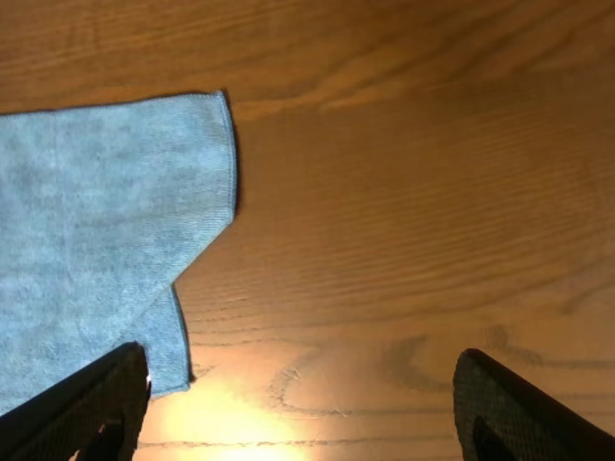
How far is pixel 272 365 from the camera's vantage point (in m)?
0.319

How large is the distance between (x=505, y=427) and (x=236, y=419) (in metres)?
0.285

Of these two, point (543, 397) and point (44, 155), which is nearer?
point (543, 397)

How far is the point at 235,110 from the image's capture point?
32.1cm

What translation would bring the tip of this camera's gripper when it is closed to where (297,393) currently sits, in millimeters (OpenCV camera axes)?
(-5, 90, 222)

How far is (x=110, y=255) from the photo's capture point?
1.070 ft

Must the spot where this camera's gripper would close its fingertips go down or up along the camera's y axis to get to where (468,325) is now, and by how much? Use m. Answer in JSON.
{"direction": "down", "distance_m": 0.036}

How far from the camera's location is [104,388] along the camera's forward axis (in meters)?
0.074

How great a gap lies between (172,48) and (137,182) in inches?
4.32

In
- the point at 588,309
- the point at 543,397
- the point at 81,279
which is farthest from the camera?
the point at 81,279

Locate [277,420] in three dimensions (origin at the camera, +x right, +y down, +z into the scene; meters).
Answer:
(-0.023, 0.146, 0.318)

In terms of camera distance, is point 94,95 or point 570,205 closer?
point 570,205

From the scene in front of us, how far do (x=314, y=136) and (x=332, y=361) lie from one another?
17.2 cm

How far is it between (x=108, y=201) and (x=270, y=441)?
0.227 metres

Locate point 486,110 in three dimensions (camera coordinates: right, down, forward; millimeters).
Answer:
(132, -88, 308)

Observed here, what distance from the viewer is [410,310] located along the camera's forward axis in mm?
311

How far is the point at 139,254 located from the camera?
1.064 ft

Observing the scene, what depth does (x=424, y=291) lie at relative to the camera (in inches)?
12.23

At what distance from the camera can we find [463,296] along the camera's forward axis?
1.012ft

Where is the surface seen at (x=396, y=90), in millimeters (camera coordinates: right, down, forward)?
(67, -105, 312)

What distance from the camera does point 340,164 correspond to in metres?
0.315

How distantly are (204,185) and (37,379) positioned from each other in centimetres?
20.8

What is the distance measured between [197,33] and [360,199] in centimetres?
18.2

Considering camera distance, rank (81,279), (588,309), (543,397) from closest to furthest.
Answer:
(543,397) → (588,309) → (81,279)

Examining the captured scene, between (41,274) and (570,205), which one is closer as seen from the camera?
(570,205)

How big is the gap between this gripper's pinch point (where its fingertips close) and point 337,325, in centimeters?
22.5

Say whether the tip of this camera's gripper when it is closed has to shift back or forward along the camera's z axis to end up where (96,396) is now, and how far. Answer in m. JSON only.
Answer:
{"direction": "back", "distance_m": 0.023}
